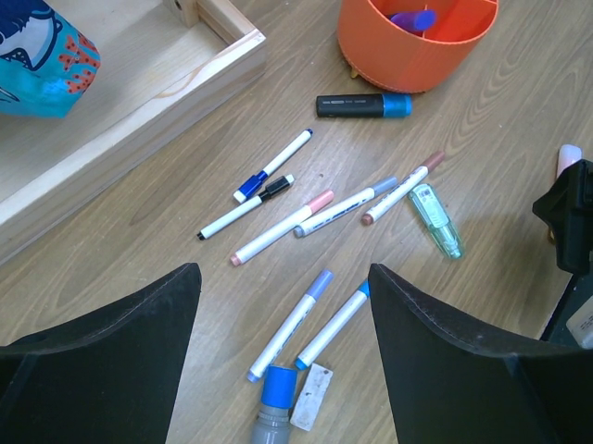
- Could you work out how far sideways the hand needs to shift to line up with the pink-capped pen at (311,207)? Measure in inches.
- That's 0.8 inches to the right.
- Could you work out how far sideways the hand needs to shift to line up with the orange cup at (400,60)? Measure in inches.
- That's 4.2 inches to the right.
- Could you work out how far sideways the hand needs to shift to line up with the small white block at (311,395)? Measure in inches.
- That's 0.7 inches to the right.
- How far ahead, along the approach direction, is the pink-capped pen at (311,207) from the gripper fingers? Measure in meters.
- Approx. 0.170 meters.
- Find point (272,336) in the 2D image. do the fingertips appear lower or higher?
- The fingertips are higher in the 2D image.
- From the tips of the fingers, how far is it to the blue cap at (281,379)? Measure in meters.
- 0.194 meters away.
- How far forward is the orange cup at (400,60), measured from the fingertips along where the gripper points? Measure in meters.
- Around 0.269 meters forward.
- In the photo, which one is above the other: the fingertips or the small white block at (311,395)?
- In the photo, the fingertips are above the small white block at (311,395).
